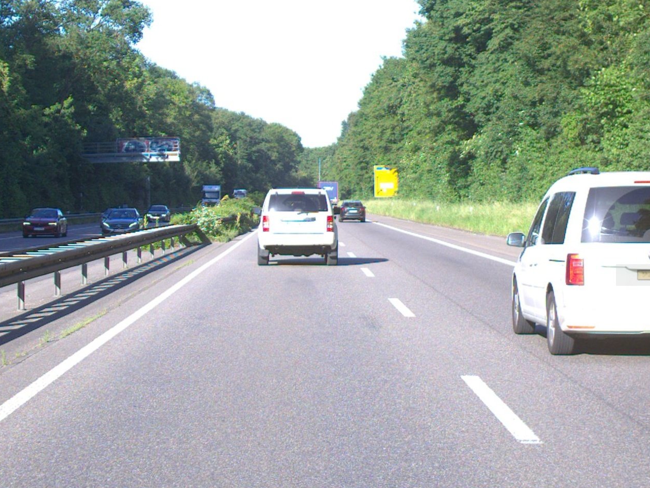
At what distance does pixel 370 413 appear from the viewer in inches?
503

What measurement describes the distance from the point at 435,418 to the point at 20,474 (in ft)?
12.1

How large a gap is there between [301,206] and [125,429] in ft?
89.7

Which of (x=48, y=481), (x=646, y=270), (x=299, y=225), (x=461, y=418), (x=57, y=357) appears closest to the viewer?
(x=48, y=481)

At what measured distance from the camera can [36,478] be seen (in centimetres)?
975

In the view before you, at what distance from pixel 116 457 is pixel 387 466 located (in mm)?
1634

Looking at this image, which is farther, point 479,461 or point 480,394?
point 480,394

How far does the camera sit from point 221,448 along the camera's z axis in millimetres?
10973

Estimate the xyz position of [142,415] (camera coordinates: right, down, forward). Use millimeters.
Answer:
(-1296, 1206, 12531)

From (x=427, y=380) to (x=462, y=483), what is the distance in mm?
5310

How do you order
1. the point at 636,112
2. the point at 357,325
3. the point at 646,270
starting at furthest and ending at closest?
the point at 636,112 → the point at 357,325 → the point at 646,270

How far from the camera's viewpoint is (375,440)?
11374 millimetres

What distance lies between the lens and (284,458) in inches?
418

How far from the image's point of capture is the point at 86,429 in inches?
463

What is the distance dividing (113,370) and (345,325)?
20.0ft

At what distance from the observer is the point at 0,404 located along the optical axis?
1304 centimetres

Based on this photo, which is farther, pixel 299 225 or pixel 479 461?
pixel 299 225

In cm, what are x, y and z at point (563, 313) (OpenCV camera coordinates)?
(236, 69, 1750)

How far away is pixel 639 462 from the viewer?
34.2 ft

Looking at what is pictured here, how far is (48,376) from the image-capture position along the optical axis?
1515 cm

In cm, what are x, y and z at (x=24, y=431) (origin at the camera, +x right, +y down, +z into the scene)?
(-198, 123, 1166)

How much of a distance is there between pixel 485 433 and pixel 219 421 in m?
1.86

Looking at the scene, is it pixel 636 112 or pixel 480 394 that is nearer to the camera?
pixel 480 394
